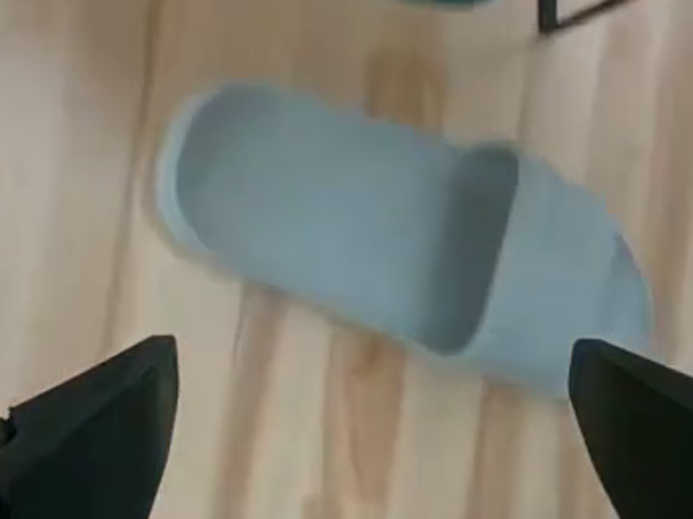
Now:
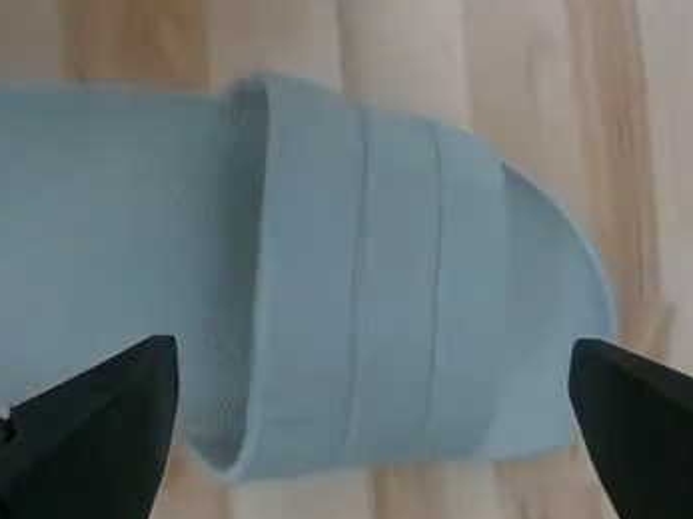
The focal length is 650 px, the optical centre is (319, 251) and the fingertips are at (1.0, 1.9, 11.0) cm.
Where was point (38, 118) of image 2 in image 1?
[358, 139]
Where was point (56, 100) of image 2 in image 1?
[367, 129]
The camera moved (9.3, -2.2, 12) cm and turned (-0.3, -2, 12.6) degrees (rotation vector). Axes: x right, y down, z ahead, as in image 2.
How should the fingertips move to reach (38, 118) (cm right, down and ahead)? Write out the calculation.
Match in image 1: (358, 139)
Lens distortion: small
Without the rotation = (358, 139) rotated by (0.3, 2, -12.6) degrees = (355, 127)
Shift in x = 355 - 38 = 317 px
Pixels from centre = 355 - 319 = 36 px
Depth = (focal length * move right - pixels from centre * move ahead) / shift = (650 * 9.3 - 36 * 12) / 317 = (6045 - 432) / 317 = 5613 / 317 = 17.7 cm
Right of the camera = (x - centre x) * depth / focal length = (38 - 319) * 17.7 / 650 = -7.7 cm
Down from the camera = (y - centre y) * depth / focal length = (118 - 251) * 17.7 / 650 = -3.6 cm
Offset = (right, down, depth) - fingertips = (-7.7, -3.6, 17.7) - (1.0, 1.9, 11.0) = (-8.7, -5.5, 6.7) cm
Would the fingertips close on that exact spot? no
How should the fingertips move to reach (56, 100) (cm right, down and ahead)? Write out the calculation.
Match in image 1: (367, 129)
Lens distortion: small
Without the rotation = (367, 129) rotated by (0.3, 2, -12.6) degrees = (361, 115)
Shift in x = 361 - 56 = 305 px
Pixels from centre = 361 - 319 = 42 px
Depth = (focal length * move right - pixels from centre * move ahead) / shift = (650 * 9.3 - 42 * 12) / 305 = (6045 - 504) / 305 = 5541 / 305 = 18.2 cm
Right of the camera = (x - centre x) * depth / focal length = (56 - 319) * 18.2 / 650 = -7.4 cm
Down from the camera = (y - centre y) * depth / focal length = (100 - 251) * 18.2 / 650 = -4.2 cm
Offset = (right, down, depth) - fingertips = (-7.4, -4.2, 18.2) - (1.0, 1.9, 11.0) = (-8.4, -6.1, 7.2) cm
Would the fingertips close on that exact spot? no
